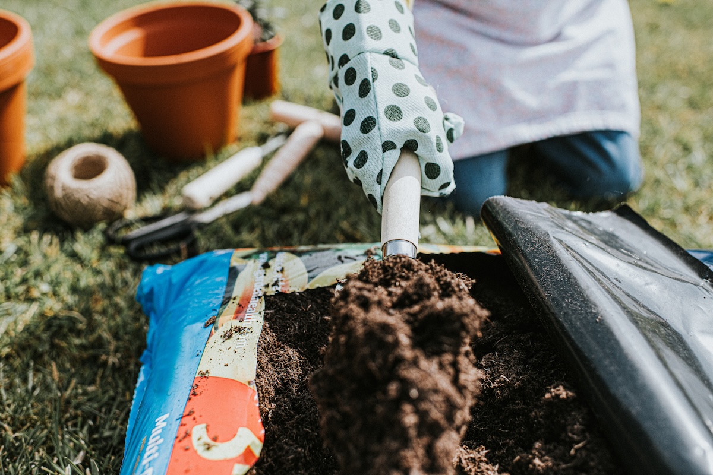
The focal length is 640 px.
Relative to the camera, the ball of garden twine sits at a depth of 77.8 cm.
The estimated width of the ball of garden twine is 10.5 cm.
